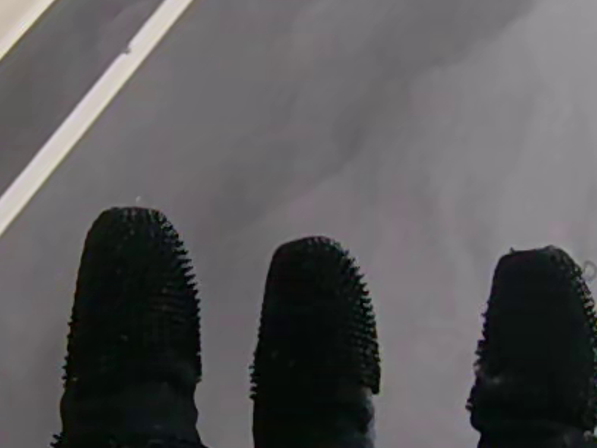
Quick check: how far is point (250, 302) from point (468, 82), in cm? Around 25.1 centimetres
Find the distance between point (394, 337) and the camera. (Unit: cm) Around 56.2 centimetres
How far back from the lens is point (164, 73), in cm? Around 50.9 centimetres
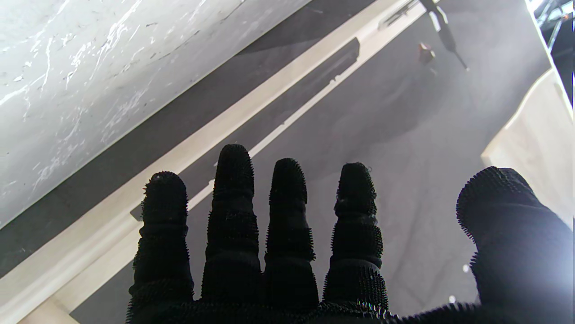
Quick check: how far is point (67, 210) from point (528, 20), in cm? Around 133.8 centimetres
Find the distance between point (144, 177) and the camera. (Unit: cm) Around 40.0 centimetres
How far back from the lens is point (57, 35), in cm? Around 16.4 centimetres
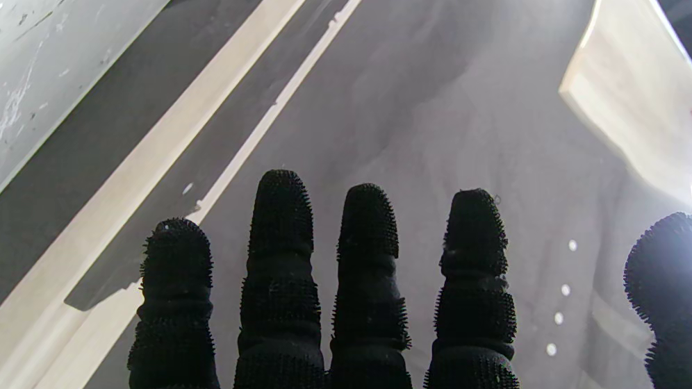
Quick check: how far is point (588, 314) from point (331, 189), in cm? Around 56.3 centimetres
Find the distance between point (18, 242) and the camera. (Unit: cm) Around 35.5 centimetres
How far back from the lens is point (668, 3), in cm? Around 274.9 centimetres
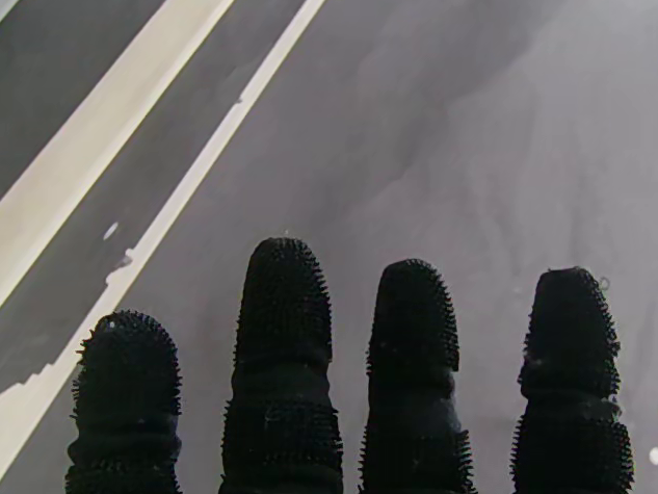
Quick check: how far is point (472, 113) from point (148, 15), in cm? Around 31.6 centimetres
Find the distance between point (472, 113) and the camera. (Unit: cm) Around 59.9 centimetres
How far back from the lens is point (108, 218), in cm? Around 44.9 centimetres
